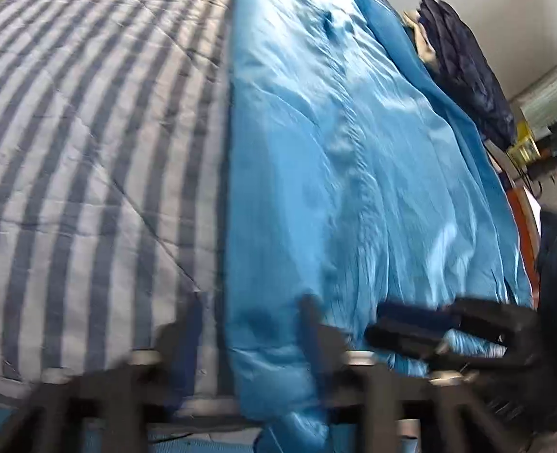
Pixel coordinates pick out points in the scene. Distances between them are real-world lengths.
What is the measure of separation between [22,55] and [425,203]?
0.40m

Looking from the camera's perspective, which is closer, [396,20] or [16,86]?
[16,86]

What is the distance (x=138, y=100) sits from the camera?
0.535 feet

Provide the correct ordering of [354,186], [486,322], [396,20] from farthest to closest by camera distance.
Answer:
1. [396,20]
2. [354,186]
3. [486,322]

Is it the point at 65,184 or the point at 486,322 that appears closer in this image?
the point at 65,184

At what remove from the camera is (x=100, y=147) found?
14.0cm

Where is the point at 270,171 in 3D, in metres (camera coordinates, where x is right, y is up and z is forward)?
(-0.005, 0.034, 0.183)

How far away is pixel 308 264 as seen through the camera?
0.561 ft

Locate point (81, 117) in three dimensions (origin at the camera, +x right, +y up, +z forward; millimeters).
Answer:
(-114, 65, 138)

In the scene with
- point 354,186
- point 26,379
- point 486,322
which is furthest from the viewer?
point 354,186

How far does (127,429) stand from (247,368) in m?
0.09

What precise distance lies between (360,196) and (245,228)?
113 millimetres

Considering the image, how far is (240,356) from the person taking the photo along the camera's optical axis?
0.14 metres

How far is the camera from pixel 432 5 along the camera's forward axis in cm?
48.3

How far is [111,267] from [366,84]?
35.9 cm

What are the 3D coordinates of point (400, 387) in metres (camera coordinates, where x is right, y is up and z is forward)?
(0.035, -0.044, 0.069)

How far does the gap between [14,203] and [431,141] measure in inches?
19.06

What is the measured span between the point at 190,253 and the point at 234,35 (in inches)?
8.30

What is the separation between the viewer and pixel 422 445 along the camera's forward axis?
5.9cm

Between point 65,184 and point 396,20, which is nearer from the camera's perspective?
point 65,184

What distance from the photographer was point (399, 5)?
1.40 meters

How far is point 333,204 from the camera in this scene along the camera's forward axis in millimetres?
213

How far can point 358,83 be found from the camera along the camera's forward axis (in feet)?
1.08
